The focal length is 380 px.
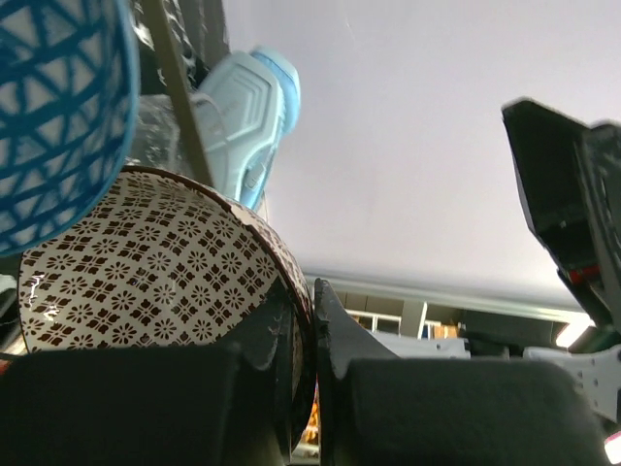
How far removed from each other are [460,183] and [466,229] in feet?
0.347

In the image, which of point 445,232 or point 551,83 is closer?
point 551,83

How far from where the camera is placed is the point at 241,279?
0.554ft

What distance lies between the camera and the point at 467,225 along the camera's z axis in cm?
68.7

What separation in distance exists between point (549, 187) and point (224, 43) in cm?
41.0

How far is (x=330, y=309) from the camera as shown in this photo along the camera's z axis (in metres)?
0.107

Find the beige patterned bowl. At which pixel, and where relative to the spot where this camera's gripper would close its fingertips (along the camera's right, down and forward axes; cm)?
(146, 277), offset (-7.5, 0.0, 2.6)

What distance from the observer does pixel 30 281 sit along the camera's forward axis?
0.157 metres

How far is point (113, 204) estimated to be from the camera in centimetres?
14.8

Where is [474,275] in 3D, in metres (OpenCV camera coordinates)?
(0.335, 0.079, 0.774)

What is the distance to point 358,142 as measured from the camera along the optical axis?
0.603 m

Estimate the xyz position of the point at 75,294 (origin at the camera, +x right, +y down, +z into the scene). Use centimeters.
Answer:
(-10.7, 2.6, 16.9)

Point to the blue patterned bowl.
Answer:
(53, 107)

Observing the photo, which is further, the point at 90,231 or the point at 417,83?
the point at 417,83

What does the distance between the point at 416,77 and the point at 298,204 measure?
0.304 metres

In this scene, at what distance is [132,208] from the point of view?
0.495ft

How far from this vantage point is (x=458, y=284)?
2.634ft

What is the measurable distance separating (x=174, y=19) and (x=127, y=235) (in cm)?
27.5

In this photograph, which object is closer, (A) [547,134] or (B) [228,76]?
(A) [547,134]
